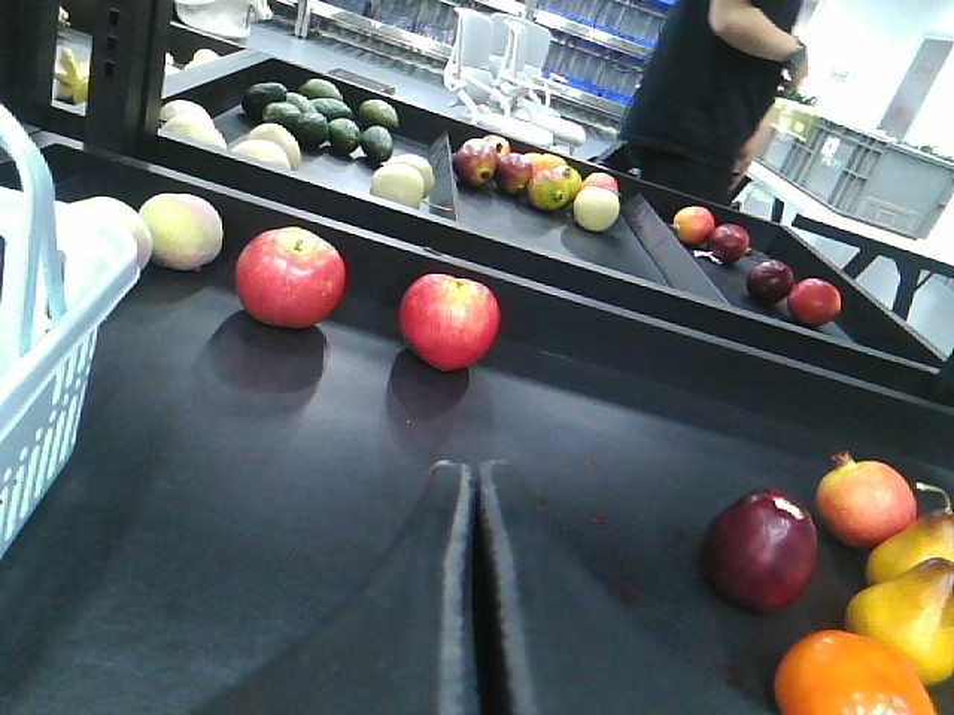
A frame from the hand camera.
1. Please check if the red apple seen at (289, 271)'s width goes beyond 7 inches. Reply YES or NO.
NO.
